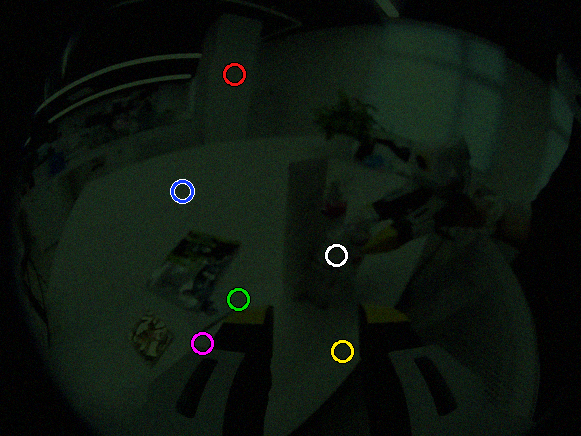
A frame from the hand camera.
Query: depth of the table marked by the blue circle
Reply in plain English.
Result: Looking through the camera, the table marked by the blue circle is about 46.2 centimeters away.
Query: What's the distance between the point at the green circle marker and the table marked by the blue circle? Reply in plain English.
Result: The distance from the point at the green circle marker to the table marked by the blue circle is 40.3 centimeters.
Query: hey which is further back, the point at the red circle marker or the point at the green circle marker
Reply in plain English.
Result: Of the two, the point at the red circle marker and the point at the green circle marker, the farther is the point at the red circle marker.
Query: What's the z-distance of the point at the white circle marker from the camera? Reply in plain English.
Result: The point at the white circle marker has a depth from the camera of 19.7 centimeters.
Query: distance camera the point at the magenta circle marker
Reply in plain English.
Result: The estimated depth of the point at the magenta circle marker from the camera is 17.1 centimeters.
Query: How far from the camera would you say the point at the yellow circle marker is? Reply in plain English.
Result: The distance between the camera and the point at the yellow circle marker comes out to 19.5 centimeters.
